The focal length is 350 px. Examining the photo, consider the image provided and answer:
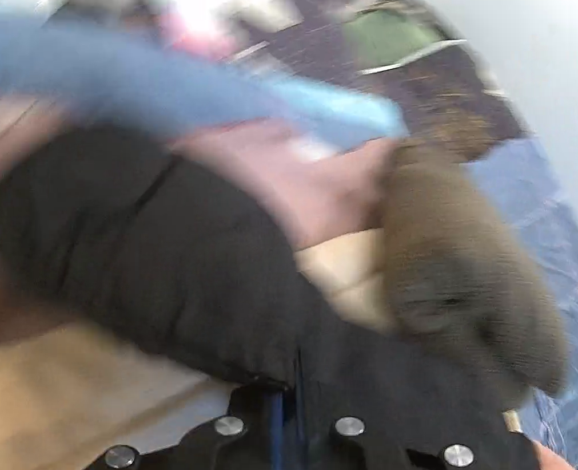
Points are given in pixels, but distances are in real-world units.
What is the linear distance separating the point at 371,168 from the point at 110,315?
43.8 centimetres

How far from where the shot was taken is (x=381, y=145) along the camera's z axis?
1.738 ft

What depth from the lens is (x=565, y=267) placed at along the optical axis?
884 millimetres

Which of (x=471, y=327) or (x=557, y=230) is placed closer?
(x=471, y=327)

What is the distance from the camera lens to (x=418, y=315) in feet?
0.96

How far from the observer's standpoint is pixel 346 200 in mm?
394

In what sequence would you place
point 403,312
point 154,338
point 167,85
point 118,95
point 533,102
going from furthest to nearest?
point 533,102 > point 403,312 > point 167,85 > point 118,95 > point 154,338

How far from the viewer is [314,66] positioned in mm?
484

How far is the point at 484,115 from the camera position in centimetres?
101.1

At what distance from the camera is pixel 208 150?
0.816 feet

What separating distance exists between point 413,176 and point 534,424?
3.102ft

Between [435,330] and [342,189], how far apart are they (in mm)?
189

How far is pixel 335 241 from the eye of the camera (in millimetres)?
329

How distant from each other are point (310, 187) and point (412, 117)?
2.827ft

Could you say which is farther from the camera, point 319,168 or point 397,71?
point 397,71

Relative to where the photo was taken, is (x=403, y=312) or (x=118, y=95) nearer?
(x=118, y=95)

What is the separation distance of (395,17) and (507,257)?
4.059 ft

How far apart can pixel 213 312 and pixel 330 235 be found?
0.749 feet

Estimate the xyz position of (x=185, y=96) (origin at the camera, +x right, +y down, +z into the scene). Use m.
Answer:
(-0.075, -0.103, 0.237)

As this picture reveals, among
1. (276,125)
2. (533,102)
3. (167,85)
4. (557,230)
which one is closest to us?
(167,85)

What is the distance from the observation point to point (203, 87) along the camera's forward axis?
25.7 centimetres

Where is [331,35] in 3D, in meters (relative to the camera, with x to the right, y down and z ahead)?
(0.080, -0.375, 0.581)

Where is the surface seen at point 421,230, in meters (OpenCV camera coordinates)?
(0.116, -0.005, 0.293)
